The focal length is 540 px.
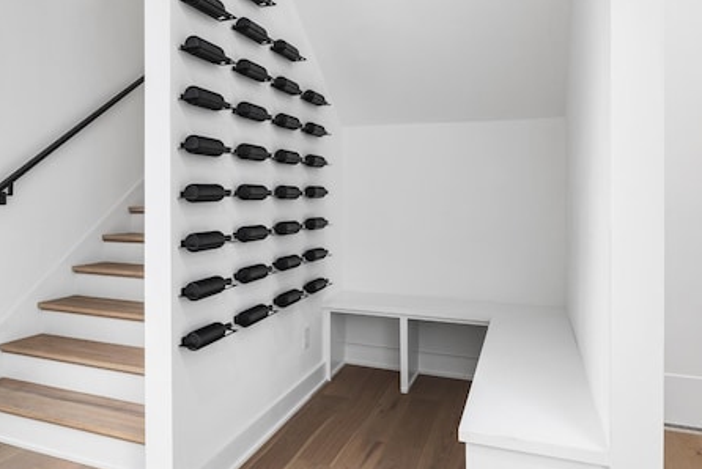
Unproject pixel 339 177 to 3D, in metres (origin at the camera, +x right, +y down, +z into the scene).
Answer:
(-0.08, -0.38, 3.52)

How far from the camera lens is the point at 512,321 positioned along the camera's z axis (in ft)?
9.34

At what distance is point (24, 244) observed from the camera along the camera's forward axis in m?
2.76

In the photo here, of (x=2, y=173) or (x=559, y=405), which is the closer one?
(x=559, y=405)

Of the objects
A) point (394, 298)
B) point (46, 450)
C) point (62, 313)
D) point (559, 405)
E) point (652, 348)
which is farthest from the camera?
point (394, 298)

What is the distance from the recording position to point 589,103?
1871mm

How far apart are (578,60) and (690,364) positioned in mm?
1596

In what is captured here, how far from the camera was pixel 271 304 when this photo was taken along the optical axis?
259 cm

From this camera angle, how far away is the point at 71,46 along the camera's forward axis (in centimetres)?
301

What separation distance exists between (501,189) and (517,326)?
925 millimetres

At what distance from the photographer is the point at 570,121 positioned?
279 cm

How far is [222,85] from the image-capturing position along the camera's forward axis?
2122mm

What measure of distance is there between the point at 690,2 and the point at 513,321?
1.76 meters

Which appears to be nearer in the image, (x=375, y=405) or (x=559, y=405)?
(x=559, y=405)

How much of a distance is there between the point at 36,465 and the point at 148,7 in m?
1.86

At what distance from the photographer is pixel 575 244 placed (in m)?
2.48

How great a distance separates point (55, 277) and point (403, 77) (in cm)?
228

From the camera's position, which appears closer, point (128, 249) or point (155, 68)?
point (155, 68)

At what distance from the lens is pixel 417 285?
3514mm

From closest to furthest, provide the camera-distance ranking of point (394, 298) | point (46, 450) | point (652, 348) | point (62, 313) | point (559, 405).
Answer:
point (652, 348), point (559, 405), point (46, 450), point (62, 313), point (394, 298)

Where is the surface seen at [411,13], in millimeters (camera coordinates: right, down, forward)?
(304, -1119, 2677)

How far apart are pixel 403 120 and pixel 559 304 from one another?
1.44m

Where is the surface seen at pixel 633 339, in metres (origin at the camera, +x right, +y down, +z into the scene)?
(0.67, 0.25, 1.36)
